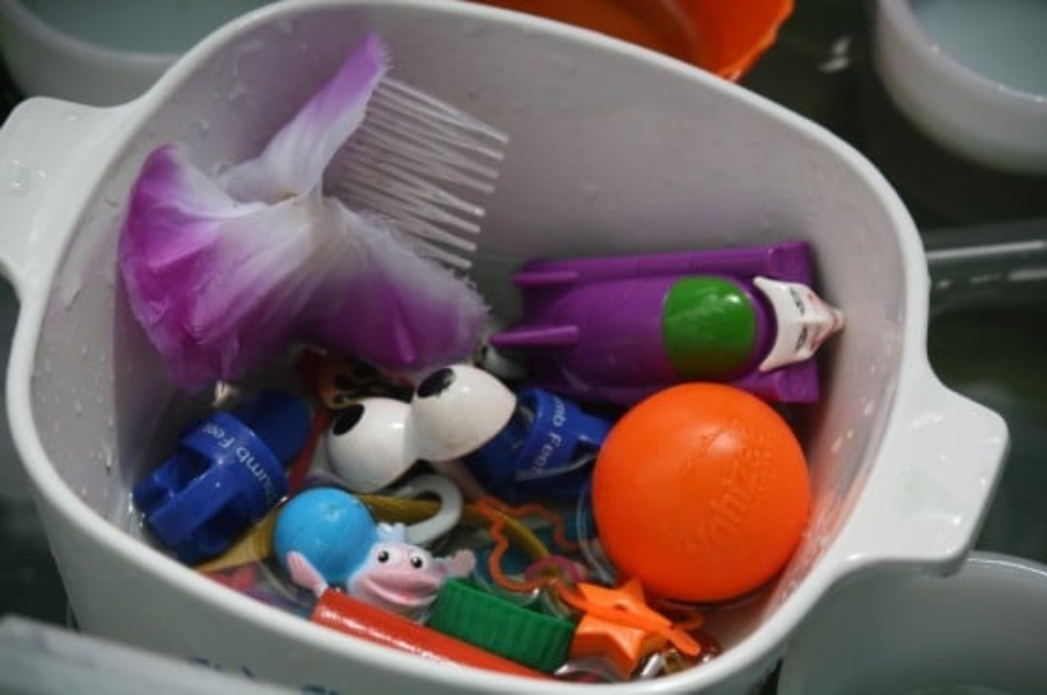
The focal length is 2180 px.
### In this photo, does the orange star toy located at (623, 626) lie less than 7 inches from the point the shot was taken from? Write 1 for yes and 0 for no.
0

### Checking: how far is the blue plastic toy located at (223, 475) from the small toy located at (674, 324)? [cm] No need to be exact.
9 centimeters

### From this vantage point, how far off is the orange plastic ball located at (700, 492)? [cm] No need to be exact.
40 centimeters

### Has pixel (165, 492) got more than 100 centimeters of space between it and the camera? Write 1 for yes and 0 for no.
0

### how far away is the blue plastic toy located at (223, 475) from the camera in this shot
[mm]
423 millimeters

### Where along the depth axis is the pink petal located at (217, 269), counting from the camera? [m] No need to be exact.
0.43 meters

